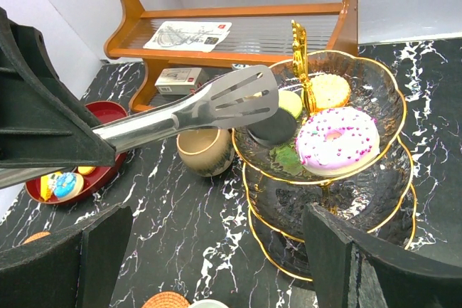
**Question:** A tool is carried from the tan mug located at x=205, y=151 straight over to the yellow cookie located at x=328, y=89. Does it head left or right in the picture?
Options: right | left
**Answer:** right

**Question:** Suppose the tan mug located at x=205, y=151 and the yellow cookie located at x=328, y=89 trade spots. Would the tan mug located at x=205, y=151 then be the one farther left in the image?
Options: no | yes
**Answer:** no

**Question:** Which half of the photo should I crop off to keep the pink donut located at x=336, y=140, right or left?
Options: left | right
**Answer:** left

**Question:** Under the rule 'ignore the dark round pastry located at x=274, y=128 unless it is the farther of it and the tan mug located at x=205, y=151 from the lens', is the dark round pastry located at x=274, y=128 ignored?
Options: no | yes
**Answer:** yes

